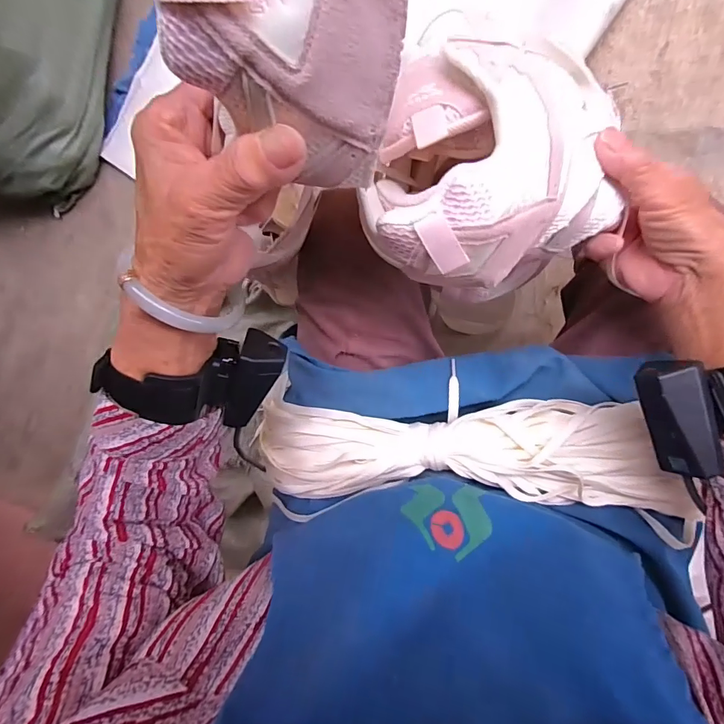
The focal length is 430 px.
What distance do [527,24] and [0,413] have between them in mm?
1413

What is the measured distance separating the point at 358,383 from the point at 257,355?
0.351 feet

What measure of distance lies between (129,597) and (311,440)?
0.170 metres

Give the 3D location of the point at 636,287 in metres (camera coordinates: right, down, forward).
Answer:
(0.183, -0.050, 0.277)

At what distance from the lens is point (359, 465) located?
35.9cm

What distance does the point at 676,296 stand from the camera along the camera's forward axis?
0.853 ft

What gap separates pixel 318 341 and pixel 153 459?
0.149 metres

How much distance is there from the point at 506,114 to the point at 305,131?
0.100 metres

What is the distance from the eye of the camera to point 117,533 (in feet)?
0.891

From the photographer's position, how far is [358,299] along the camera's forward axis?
1.118 feet

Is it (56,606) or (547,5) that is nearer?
(56,606)

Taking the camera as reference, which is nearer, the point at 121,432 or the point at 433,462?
the point at 121,432

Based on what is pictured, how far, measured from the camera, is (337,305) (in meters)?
0.346

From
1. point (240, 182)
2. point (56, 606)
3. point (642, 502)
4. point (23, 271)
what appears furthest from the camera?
point (23, 271)

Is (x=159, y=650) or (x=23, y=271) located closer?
(x=159, y=650)

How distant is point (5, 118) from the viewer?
780 millimetres

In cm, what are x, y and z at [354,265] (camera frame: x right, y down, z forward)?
(-0.5, -7.5, 33.2)

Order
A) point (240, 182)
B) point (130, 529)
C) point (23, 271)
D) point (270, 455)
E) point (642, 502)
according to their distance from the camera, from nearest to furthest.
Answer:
point (240, 182), point (130, 529), point (642, 502), point (270, 455), point (23, 271)

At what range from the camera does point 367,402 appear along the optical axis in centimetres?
36.8

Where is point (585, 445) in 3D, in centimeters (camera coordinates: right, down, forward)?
(17.7, 6.6, 33.2)

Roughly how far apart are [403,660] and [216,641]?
0.329 feet

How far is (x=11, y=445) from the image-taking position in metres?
1.160

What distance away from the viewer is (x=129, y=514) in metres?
0.276
